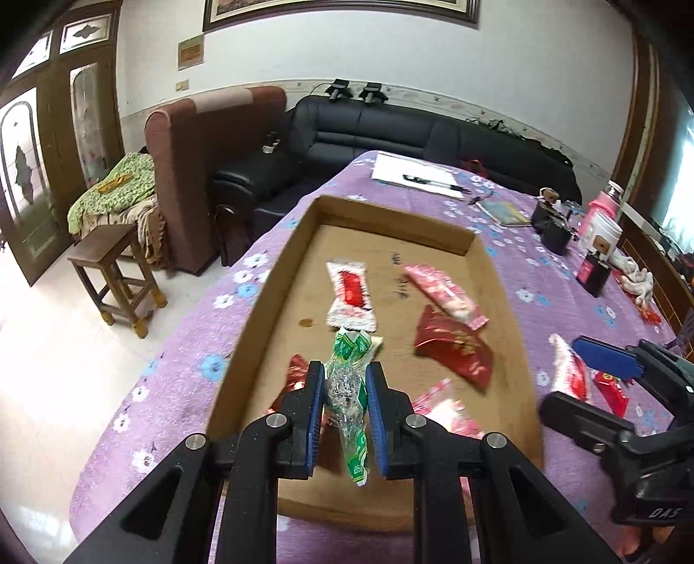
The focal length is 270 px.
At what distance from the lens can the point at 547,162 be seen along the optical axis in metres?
1.054

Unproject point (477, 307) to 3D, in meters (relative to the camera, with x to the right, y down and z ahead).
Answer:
(0.130, 0.008, 0.233)

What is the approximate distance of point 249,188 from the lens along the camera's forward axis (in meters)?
1.068

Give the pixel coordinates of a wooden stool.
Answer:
[115, 273]

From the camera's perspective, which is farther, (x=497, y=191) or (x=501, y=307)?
(x=497, y=191)

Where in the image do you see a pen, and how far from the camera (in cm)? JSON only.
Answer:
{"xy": [431, 183], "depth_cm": 49.0}

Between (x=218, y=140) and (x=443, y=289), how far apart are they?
1296 millimetres

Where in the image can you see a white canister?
(605, 230)

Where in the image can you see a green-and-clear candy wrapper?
(349, 393)

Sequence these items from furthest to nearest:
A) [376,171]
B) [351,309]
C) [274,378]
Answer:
1. [376,171]
2. [351,309]
3. [274,378]

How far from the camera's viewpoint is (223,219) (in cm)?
120.6

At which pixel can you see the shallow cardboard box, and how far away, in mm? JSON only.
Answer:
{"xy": [395, 219], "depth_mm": 303}

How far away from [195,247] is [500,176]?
5.556ft

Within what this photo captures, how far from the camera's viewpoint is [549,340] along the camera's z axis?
0.232 metres

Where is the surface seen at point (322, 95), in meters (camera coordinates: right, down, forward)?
(-0.132, -1.283, 1.314)

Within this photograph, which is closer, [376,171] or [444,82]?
[376,171]

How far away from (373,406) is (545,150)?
181.3 cm

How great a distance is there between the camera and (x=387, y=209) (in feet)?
0.978

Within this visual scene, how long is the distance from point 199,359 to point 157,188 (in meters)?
1.218

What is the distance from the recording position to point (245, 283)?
0.241 meters

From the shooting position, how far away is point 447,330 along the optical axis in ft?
0.646

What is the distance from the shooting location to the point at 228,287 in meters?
0.237
